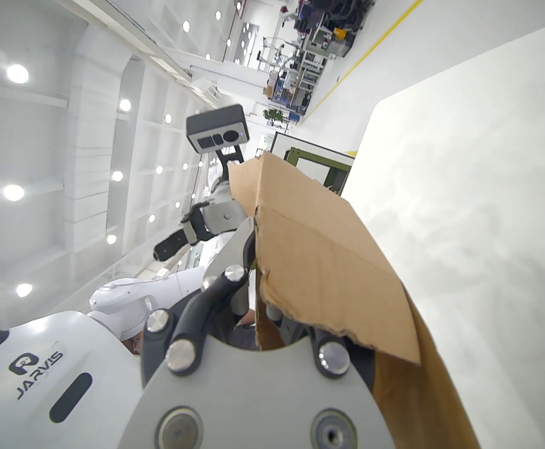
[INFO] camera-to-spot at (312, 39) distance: 3.17 metres
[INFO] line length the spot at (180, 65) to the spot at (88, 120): 2.48 metres
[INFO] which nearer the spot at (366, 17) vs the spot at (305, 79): The spot at (366, 17)
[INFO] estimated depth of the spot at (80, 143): 3.47 metres
